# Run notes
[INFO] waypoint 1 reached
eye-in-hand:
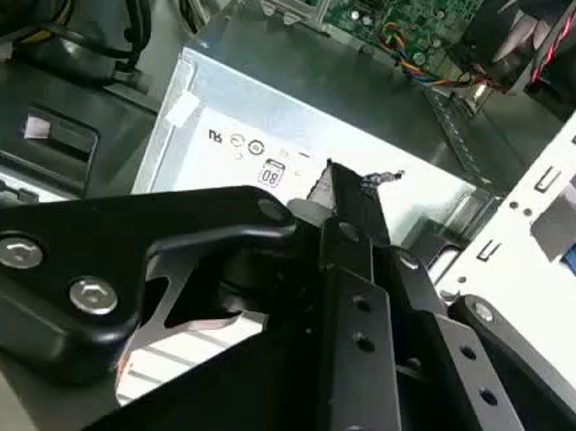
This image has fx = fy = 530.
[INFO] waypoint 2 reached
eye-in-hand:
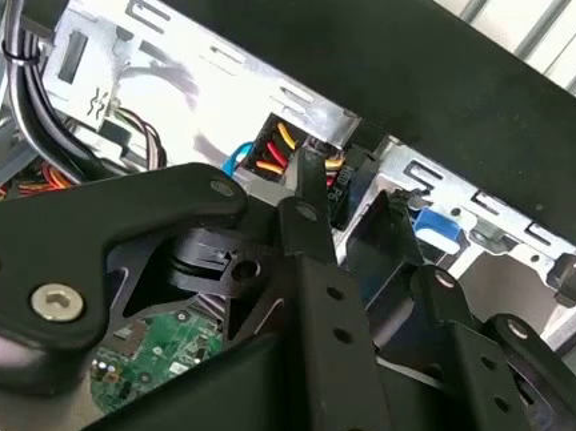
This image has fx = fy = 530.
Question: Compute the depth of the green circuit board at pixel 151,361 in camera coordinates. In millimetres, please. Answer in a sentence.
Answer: The range from the camera to the green circuit board at pixel 151,361 is 414 millimetres.

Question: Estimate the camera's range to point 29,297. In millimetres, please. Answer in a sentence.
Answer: The camera's distance to point 29,297 comes out to 69 millimetres.

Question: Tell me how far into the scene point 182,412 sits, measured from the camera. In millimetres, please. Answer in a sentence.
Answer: The camera sees point 182,412 at a depth of 65 millimetres.

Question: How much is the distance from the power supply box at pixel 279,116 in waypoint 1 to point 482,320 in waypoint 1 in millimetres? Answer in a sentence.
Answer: The Euclidean distance from the power supply box at pixel 279,116 in waypoint 1 to point 482,320 in waypoint 1 measures 125 millimetres.

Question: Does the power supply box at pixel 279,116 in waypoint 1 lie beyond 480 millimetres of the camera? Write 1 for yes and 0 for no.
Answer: 0

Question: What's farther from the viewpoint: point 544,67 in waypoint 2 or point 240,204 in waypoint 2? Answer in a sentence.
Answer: As for point 544,67 in waypoint 2 and point 240,204 in waypoint 2, the farther away is point 544,67 in waypoint 2.

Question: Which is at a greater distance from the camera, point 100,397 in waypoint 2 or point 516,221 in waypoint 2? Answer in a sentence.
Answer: In terms of distance to the camera, between point 100,397 in waypoint 2 and point 516,221 in waypoint 2 the larger belongs to point 100,397 in waypoint 2.

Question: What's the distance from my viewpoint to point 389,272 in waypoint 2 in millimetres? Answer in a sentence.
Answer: The estimated depth of point 389,272 in waypoint 2 from the camera is 140 millimetres.

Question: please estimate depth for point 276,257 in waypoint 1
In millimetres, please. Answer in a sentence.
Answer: The depth of point 276,257 in waypoint 1 is 109 millimetres.

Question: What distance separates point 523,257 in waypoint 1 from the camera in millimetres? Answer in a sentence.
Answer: Point 523,257 in waypoint 1 appears at a camera distance of 419 millimetres.

